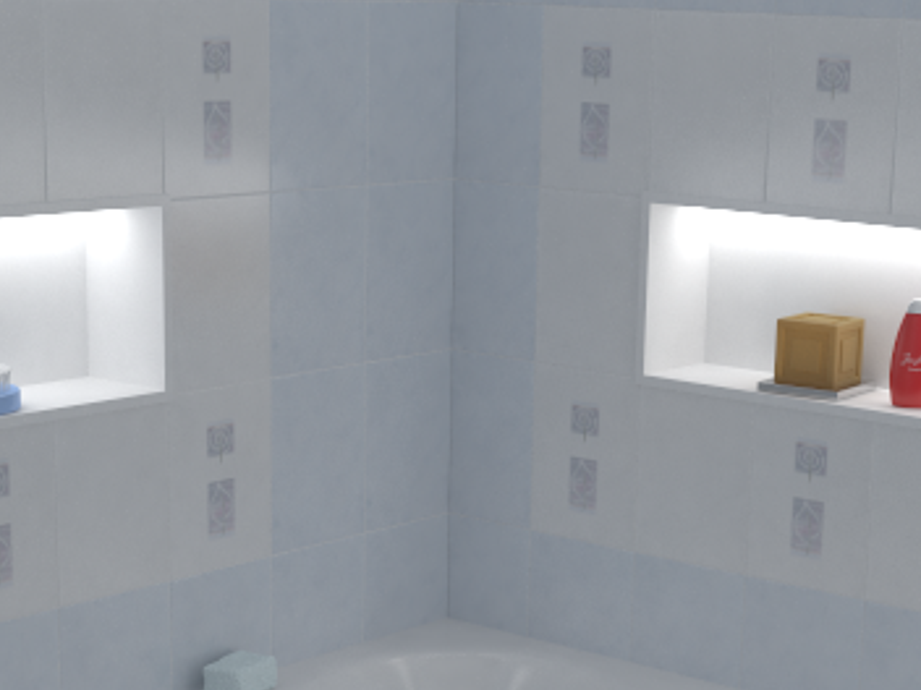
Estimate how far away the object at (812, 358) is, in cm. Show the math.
Edge pixels: (774, 353), (862, 353)
Actual span ≈ 15.9 cm
Span in pixels = 862 - 774 = 88 px
Focal length ≈ 2320 px
Distance = focal length * actual span / span in pixels = 2320 * 15.9 / 88 = 419.2 cm
